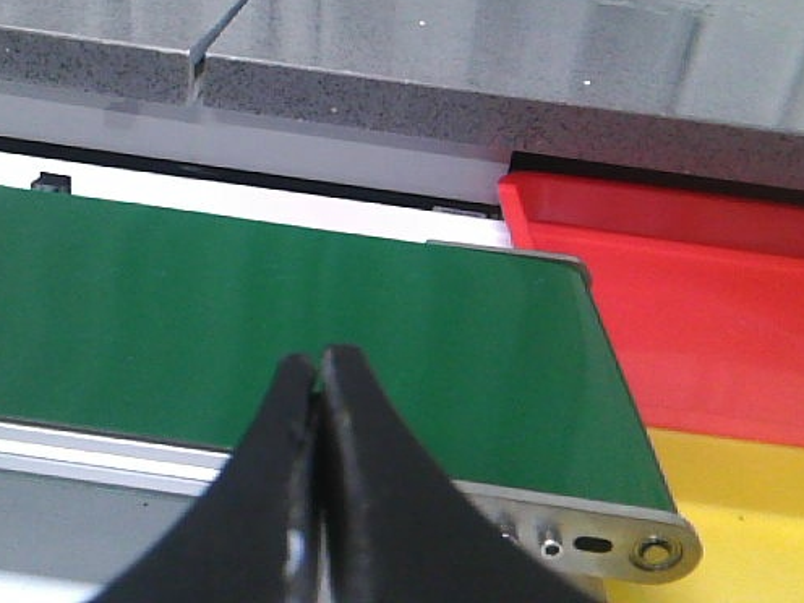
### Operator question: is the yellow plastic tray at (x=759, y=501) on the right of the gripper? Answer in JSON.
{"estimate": true}

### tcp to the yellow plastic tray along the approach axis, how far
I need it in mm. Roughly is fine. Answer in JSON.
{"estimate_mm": 178}

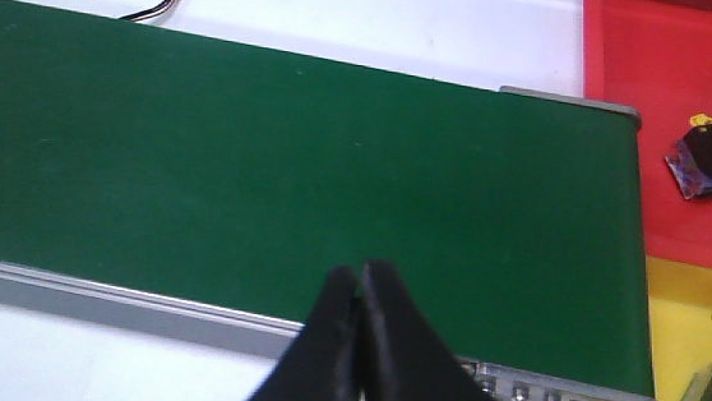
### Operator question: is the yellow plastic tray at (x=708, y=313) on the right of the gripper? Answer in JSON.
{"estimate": true}

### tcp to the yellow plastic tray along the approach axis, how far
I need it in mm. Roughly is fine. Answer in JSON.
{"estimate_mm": 206}

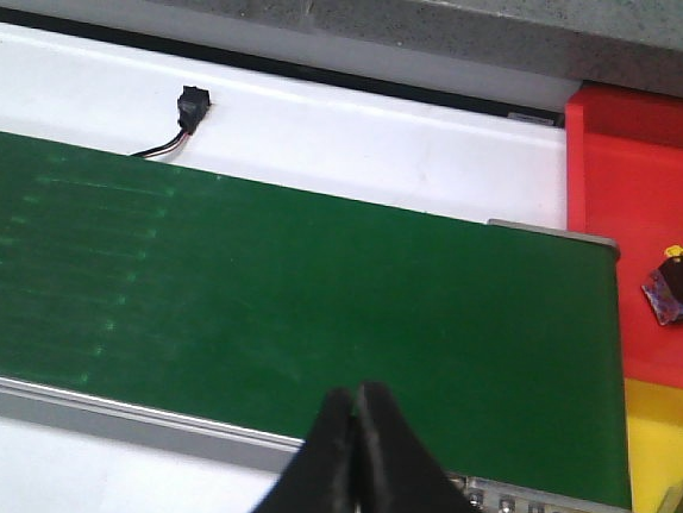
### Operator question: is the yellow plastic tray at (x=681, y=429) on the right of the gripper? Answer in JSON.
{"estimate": true}

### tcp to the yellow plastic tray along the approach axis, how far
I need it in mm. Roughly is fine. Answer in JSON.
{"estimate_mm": 206}

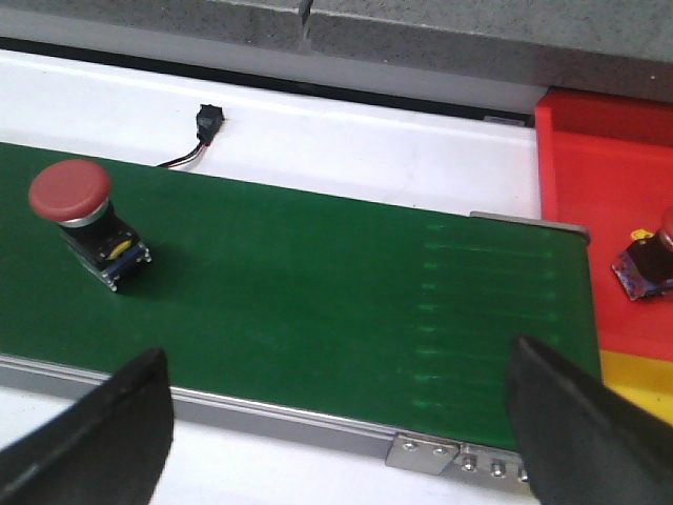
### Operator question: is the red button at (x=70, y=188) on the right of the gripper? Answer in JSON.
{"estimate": false}

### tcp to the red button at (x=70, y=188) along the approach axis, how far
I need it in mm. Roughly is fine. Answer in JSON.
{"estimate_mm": 150}

